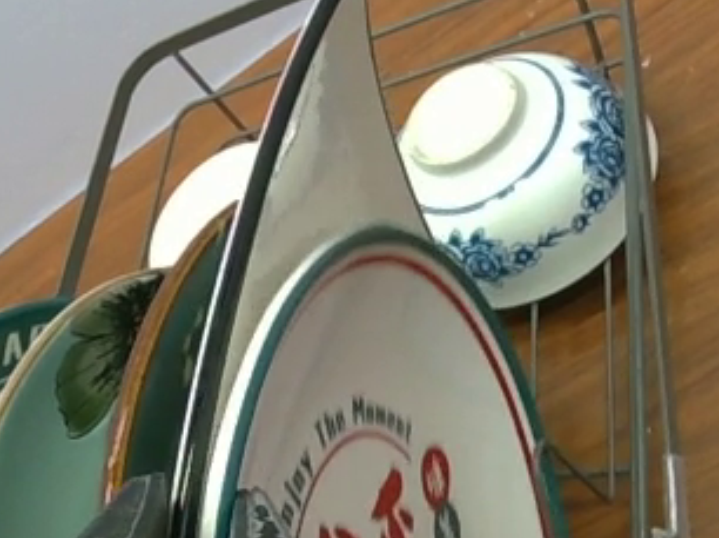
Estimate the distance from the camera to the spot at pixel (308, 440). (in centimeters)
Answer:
Approximately 17.4 cm
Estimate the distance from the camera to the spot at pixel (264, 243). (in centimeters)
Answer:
Approximately 15.5 cm
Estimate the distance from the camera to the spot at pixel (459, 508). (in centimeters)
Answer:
Approximately 24.4 cm
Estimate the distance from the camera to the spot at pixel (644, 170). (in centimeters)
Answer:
Approximately 36.7 cm
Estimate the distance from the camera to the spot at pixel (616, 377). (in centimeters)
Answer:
Approximately 37.3 cm
